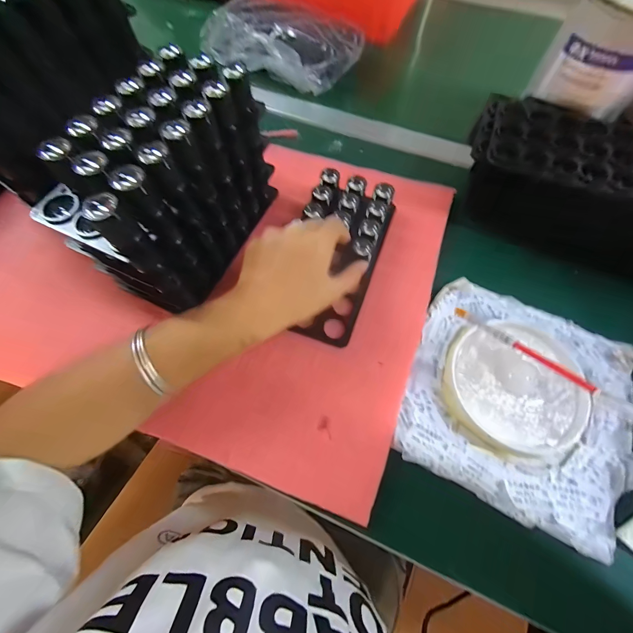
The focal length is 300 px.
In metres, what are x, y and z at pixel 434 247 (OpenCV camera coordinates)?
(0.134, -0.079, 0.338)

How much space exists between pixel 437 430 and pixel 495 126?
12.43 inches

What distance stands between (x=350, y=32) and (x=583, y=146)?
35.4 centimetres

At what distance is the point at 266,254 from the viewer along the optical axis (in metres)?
0.238

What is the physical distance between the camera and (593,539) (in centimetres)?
23.5

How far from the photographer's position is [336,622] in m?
0.209

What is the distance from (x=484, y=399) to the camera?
0.887 feet

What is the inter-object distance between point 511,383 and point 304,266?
0.709 ft

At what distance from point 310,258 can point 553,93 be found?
14.17 inches

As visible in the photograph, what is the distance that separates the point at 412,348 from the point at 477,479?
12.3 centimetres

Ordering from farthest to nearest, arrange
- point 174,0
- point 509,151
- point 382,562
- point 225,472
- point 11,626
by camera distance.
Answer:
point 174,0 → point 225,472 → point 382,562 → point 509,151 → point 11,626

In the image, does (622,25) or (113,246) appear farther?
(622,25)

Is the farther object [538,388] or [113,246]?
[538,388]

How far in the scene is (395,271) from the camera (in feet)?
1.075

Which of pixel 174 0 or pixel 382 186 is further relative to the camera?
pixel 174 0

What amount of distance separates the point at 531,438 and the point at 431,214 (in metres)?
0.251

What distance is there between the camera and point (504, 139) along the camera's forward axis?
0.304 metres

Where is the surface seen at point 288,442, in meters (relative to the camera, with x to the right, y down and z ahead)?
(-0.025, 0.112, 0.262)

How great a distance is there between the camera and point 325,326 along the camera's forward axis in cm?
30.0

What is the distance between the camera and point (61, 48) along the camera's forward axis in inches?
10.48

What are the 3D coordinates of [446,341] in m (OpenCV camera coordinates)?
(0.133, 0.025, 0.304)

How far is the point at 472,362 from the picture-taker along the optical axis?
0.922 feet

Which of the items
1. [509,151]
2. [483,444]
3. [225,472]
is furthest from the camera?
[225,472]
